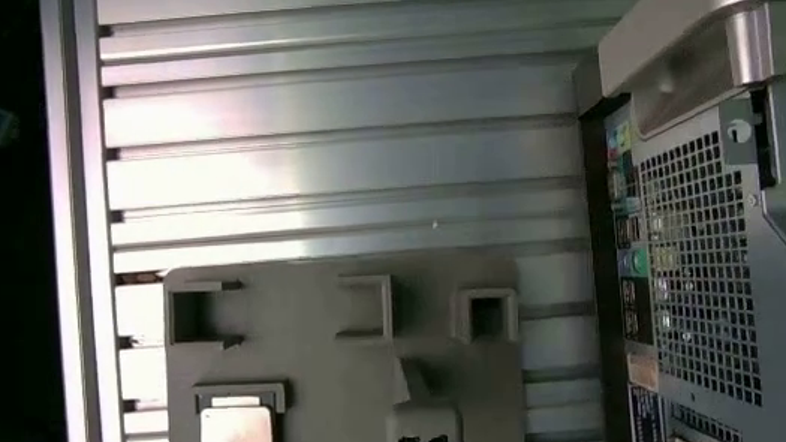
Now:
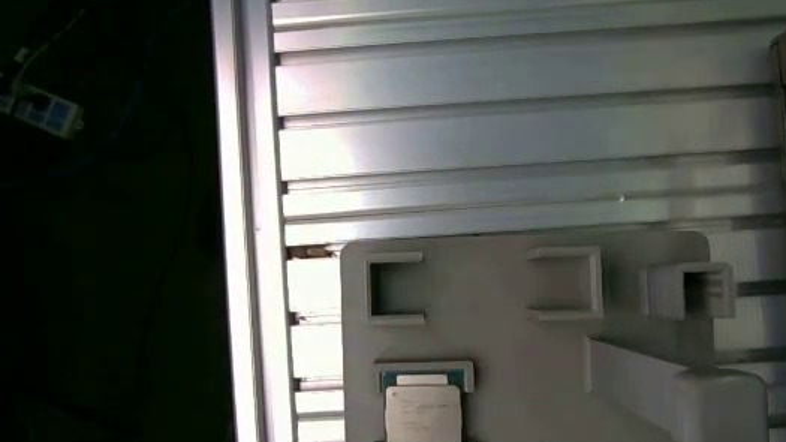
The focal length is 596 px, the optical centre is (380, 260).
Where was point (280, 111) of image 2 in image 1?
[110, 143]
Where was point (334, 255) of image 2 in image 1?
[162, 281]
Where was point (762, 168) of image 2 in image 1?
[567, 194]
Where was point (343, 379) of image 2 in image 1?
[167, 401]
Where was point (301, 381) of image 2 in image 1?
[135, 402]
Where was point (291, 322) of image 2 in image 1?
[121, 346]
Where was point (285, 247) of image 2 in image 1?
[114, 275]
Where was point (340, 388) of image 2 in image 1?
[165, 409]
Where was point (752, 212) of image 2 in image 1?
[558, 236]
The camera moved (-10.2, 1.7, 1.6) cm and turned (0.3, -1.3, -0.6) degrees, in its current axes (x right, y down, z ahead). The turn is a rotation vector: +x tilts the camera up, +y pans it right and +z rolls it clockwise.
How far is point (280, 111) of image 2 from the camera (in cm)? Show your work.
In image 1: (110, 143)
Lens distortion: small
Corrected for the turn = (110, 143) rotated by (-0.3, 1.3, 0.6) degrees = (128, 145)
Parallax in x = 128 - 280 = -152 px
Pixels from centre = 128 - 380 = -252 px
Depth = (focal length × move right - pixels from centre × move ahead) / parallax = (596 × (-10.2) - (-252) × 1.6) / (-152) = (-6079.2 - (-403.2)) / (-152) = -5676 / (-152) = 37.3 cm
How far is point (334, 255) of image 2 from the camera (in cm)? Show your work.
In image 1: (162, 281)
Lens distortion: small
Corrected for the turn = (162, 281) rotated by (-0.3, 1.3, 0.6) degrees = (177, 282)
Parallax in x = 177 - 334 = -157 px
Pixels from centre = 177 - 380 = -203 px
Depth = (focal length × move right - pixels from centre × move ahead) / parallax = (596 × (-10.2) - (-203) × 1.6) / (-157) = (-6079.2 - (-324.8)) / (-157) = -5754.4 / (-157) = 36.7 cm
